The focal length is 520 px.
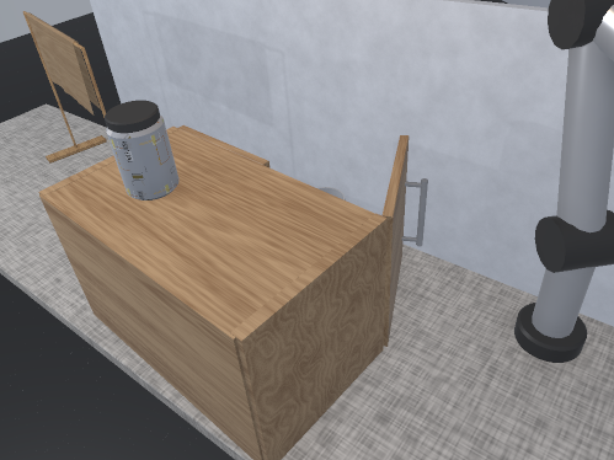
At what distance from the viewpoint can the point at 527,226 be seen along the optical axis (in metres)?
1.14

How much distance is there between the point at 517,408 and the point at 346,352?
24.7 cm

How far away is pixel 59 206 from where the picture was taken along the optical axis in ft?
2.40

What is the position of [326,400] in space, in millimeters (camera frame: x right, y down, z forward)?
(27, 237, 728)

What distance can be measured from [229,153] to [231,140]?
0.83 m

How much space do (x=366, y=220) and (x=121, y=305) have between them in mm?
380

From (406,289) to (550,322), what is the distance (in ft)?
0.78

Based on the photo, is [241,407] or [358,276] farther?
[358,276]

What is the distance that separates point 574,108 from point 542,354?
362 mm

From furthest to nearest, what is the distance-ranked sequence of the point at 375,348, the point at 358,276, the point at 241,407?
the point at 375,348
the point at 358,276
the point at 241,407

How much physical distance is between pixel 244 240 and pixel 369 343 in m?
0.26

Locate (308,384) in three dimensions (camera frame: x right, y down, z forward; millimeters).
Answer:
(1, 196, 666)

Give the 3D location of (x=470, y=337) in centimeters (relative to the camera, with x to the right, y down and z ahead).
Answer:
(25.6, 16.9, 82.7)

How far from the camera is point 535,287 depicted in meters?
1.21

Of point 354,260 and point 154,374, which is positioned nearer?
point 354,260

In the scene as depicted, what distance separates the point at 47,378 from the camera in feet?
5.33

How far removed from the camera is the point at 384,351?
81.6cm

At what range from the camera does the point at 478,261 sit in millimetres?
1278

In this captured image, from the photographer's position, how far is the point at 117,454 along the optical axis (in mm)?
1410

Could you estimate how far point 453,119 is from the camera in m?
1.11

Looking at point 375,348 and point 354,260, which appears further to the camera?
point 375,348

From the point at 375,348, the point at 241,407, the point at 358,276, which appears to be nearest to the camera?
the point at 241,407

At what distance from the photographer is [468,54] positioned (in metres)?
1.01
